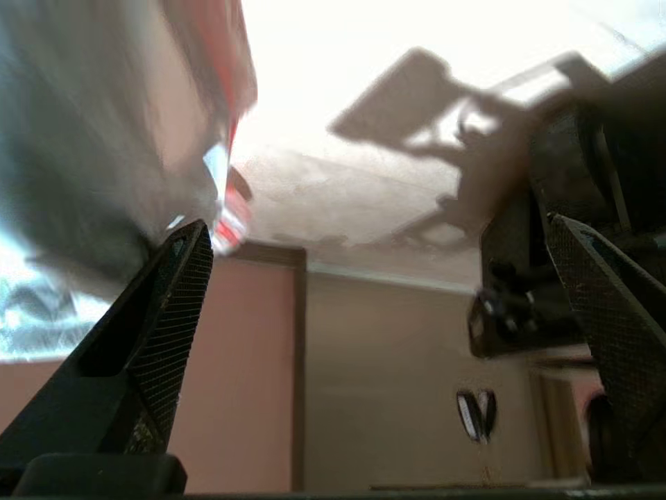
Does the camera see point 413,320 at a greater distance than point 549,201? True or false?
True
Does the camera see point 592,81 at a greater distance than point 360,310? True or false?
False
Does the camera see point 300,153 at a greater distance than point 214,334? True or false?
False
Estimate, in the real 3D scene, the distance from point 300,153 to point 360,310.
51.8 cm
